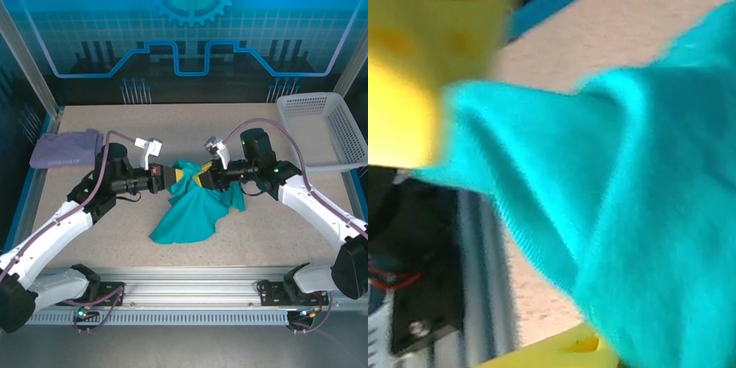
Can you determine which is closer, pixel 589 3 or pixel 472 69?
pixel 472 69

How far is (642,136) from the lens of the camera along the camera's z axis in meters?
0.075

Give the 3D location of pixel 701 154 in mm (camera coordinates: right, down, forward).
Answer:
(21, -4, 75)

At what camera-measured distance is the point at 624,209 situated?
0.072m

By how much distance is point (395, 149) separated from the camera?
3.68 inches

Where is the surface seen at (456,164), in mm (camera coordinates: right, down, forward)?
(-14, -3, 90)

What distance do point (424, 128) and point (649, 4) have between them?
0.514 m

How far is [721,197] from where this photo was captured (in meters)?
0.073

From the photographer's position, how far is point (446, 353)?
1.521ft

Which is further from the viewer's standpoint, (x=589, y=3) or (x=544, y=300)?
(x=589, y=3)

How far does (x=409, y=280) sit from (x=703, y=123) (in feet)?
1.535

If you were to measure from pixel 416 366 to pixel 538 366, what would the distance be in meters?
0.429

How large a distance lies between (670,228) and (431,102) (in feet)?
0.137

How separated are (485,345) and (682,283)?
40.5cm

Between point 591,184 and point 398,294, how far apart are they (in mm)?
474

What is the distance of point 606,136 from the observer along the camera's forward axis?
7.9cm

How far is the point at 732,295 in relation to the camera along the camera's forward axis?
68mm

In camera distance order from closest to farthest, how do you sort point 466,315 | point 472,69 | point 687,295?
1. point 687,295
2. point 472,69
3. point 466,315

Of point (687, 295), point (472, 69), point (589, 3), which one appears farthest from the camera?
point (589, 3)

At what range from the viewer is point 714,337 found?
2.69 inches

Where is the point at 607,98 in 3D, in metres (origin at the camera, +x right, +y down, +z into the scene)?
(0.009, -0.013, 0.083)

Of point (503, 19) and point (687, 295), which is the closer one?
point (687, 295)

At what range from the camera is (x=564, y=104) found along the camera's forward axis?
82mm
